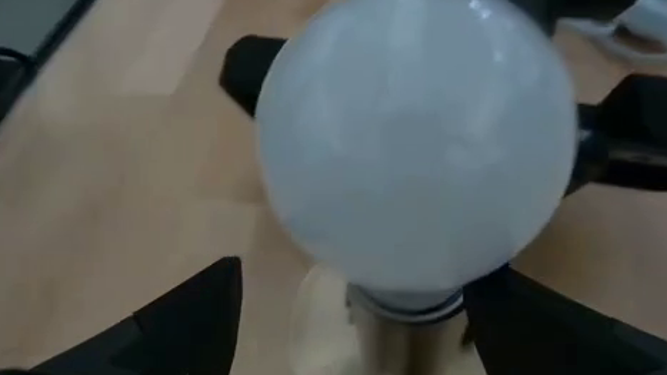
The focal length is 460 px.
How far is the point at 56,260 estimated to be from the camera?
0.770 feet

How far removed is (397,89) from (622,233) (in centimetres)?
19.1

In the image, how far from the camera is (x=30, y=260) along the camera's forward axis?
0.236m

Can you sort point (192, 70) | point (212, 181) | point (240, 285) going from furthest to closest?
point (192, 70) → point (212, 181) → point (240, 285)

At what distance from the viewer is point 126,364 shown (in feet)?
0.191

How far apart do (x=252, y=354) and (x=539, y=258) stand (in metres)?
0.134

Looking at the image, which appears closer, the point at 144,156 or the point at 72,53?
the point at 144,156

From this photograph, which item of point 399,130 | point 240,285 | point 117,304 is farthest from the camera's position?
point 117,304

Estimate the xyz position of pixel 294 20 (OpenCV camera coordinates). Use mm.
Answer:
(-28, -121, 337)

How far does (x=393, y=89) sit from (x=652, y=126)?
0.132m

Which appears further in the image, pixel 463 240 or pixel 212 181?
pixel 212 181

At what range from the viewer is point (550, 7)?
13.0 cm

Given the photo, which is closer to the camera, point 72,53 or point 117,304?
point 117,304

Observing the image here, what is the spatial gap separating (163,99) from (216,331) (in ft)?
0.822

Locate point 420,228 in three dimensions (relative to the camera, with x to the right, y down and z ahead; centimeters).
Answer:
(1.4, 0.7, 7.6)

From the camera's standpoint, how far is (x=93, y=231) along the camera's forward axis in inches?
9.59

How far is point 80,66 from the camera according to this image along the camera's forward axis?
32.9 centimetres

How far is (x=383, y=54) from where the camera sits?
0.239 ft

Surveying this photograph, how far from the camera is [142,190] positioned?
0.258 m

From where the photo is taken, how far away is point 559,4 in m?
0.134

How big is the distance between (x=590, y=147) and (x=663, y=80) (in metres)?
0.033

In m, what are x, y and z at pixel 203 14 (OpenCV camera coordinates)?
(-0.100, -0.132, 0.351)

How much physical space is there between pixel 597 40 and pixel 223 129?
0.232 m
